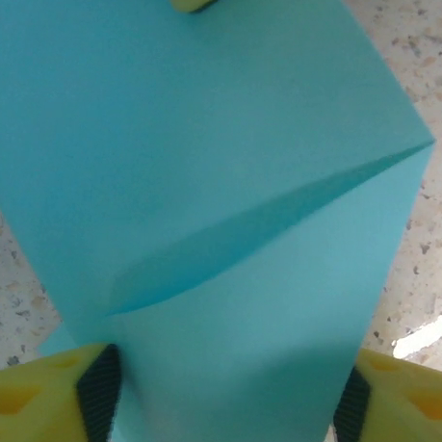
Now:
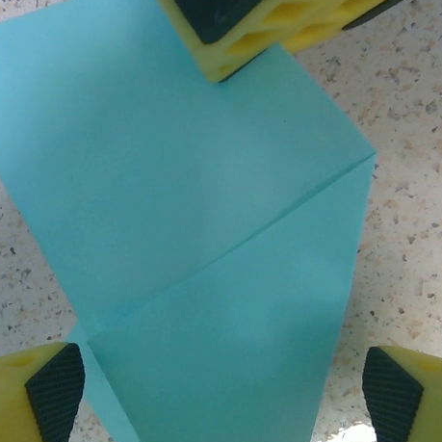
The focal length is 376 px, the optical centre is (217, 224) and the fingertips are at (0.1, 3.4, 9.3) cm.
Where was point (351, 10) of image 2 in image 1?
out of view
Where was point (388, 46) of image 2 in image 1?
[409, 7]
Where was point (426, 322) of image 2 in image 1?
[436, 344]
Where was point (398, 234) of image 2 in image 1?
[410, 242]
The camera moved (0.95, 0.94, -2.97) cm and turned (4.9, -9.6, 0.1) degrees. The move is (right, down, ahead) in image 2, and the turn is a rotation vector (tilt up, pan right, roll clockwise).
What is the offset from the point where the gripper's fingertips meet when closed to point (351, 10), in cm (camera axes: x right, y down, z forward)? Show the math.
Match in image 1: out of view, so can't triangulate
Estimated depth ≈ 8.5 cm
Right of the camera = (x - centre x) * depth / focal length = (351 - 217) * 8.5 / 376 = 3.0 cm
Down from the camera = (y - centre y) * depth / focal length = (10 - 224) * 8.5 / 376 = -4.8 cm
From the fingertips = (right, down, depth) - fingertips = (3.0, -4.8, 8.5) - (0.1, 3.4, 9.3) = (2.9, -8.2, -0.8) cm
Between the fingers? no
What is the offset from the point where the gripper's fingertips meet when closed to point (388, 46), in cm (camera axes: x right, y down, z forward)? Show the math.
Match in image 1: (409, 7)
Lens distortion: small
Corrected for the turn = (409, 7) rotated by (-4.9, 9.6, -0.1) degrees = (484, 27)
Parallax in x = 484 - 388 = 96 px
Pixels from centre = 484 - 217 = 267 px
Depth = (focal length * move right - pixels from centre * move ahead) / parallax = (376 * 0.95 - 267 * (-2.97)) / 96 = (357.2 - (-792.99)) / 96 = 1150.19 / 96 = 12.0 cm
Right of the camera = (x - centre x) * depth / focal length = (388 - 217) * 12.0 / 376 = 5.5 cm
Down from the camera = (y - centre y) * depth / focal length = (46 - 224) * 12.0 / 376 = -5.7 cm
From the fingertips = (right, down, depth) - fingertips = (5.5, -5.7, 12.0) - (0.1, 3.4, 9.3) = (5.4, -9.1, 2.7) cm
Between the fingers? no
